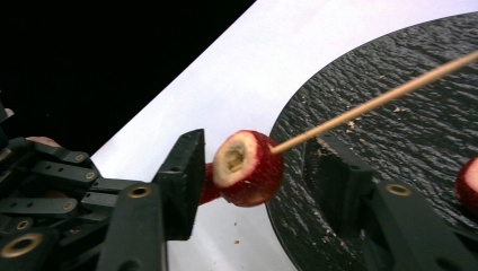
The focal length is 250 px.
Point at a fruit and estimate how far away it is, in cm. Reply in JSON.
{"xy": [248, 168], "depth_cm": 8.6}
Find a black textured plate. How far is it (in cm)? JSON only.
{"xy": [414, 138], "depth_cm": 15.0}
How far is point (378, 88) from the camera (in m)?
0.183
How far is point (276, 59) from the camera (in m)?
0.315
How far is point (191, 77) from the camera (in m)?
0.434
